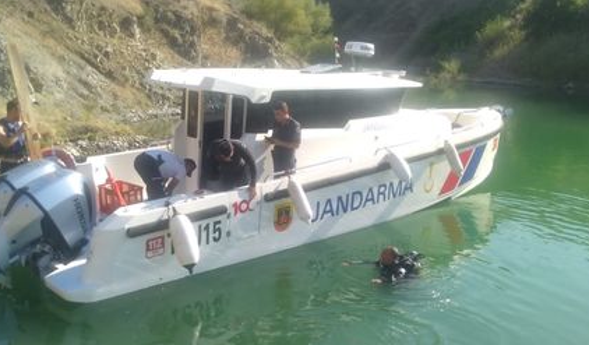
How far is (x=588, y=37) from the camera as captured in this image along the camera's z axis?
40804mm

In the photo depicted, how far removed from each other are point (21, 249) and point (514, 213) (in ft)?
26.1

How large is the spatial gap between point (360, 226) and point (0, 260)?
16.2ft

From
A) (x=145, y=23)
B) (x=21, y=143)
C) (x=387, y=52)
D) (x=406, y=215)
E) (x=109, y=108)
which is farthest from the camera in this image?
(x=387, y=52)

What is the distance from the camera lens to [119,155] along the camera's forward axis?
10.6 metres

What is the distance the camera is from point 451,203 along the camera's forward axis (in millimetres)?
13224

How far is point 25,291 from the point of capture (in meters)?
8.73

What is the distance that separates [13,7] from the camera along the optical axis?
933 inches

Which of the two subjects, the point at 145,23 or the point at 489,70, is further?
the point at 489,70

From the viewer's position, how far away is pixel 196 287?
9.24 meters

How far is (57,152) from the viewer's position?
9.90 metres

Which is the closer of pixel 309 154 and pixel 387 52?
pixel 309 154

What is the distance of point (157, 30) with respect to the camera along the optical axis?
1129 inches

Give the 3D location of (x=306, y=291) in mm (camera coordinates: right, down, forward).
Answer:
(140, 1399, 9223)

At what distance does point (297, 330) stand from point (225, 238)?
1664 mm

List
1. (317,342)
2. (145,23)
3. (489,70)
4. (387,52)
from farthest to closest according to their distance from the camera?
(387,52)
(489,70)
(145,23)
(317,342)

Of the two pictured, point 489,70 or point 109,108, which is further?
point 489,70

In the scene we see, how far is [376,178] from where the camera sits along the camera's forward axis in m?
11.0

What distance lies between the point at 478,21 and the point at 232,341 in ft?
158

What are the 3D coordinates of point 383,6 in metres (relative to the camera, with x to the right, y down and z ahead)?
(7.11, -13.31, 63.35)

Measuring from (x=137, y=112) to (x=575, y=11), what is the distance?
1150 inches

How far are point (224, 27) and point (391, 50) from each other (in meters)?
29.5

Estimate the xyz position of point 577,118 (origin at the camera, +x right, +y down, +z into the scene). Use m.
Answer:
(9.64, -1.85, 26.81)
